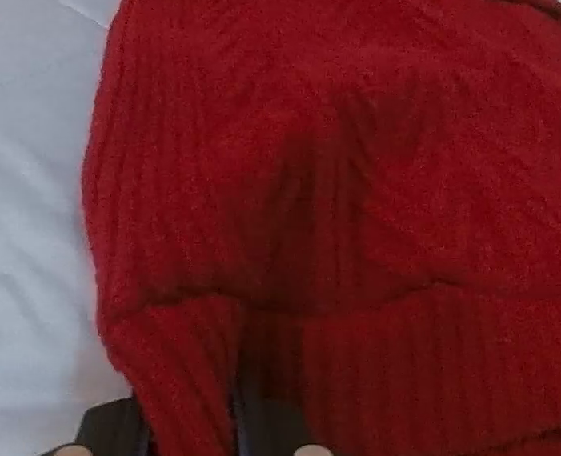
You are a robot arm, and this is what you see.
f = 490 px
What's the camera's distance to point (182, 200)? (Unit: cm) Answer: Approx. 14.0 cm.
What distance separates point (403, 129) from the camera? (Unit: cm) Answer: Approx. 19.0 cm.
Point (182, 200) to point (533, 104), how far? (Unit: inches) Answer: Approx. 7.9 in.
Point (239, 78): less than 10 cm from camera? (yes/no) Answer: No.
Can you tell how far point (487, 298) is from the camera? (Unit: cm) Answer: Approx. 14.2 cm.
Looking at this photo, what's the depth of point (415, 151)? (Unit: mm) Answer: Approx. 184 mm.
